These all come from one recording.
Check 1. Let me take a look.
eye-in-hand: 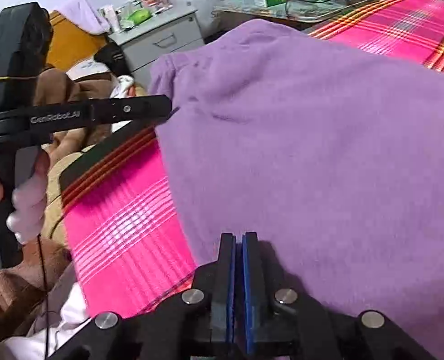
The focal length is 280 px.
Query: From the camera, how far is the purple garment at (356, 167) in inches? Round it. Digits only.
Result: 6
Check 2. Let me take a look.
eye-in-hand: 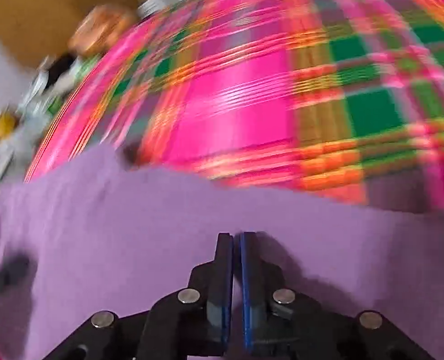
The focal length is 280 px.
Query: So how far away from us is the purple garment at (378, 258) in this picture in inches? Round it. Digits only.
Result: 4
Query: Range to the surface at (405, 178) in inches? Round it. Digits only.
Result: 5
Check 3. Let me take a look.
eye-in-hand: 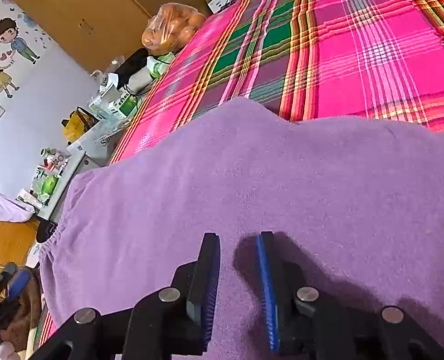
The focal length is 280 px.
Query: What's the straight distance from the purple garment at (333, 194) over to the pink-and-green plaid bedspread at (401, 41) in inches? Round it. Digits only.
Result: 5
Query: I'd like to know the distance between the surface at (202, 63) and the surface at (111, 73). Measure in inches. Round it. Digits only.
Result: 37
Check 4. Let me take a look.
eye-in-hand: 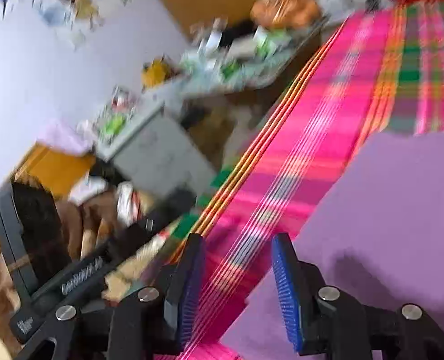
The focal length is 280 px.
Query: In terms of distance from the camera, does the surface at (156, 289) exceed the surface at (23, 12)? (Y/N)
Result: N
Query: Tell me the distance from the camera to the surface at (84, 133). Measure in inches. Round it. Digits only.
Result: 56
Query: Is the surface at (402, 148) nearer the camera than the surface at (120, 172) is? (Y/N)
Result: Y
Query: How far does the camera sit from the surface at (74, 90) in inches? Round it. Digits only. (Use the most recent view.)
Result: 58
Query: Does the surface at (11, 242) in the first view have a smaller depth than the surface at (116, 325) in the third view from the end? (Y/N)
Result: N
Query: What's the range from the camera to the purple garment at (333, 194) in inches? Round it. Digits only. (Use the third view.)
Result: 5
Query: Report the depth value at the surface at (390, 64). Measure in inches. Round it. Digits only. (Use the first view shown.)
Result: 7
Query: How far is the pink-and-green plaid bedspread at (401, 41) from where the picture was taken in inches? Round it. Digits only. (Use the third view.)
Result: 6
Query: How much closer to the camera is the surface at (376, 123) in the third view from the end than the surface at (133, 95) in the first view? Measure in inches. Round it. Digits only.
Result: 34
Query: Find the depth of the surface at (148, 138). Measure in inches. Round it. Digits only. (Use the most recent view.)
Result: 53
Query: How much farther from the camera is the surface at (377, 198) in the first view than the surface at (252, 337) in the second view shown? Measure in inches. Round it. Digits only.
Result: 2
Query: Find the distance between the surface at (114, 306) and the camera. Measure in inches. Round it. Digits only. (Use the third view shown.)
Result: 7
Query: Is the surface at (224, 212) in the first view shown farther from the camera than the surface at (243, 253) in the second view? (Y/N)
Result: Y
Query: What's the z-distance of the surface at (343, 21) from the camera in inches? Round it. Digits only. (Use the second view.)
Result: 8
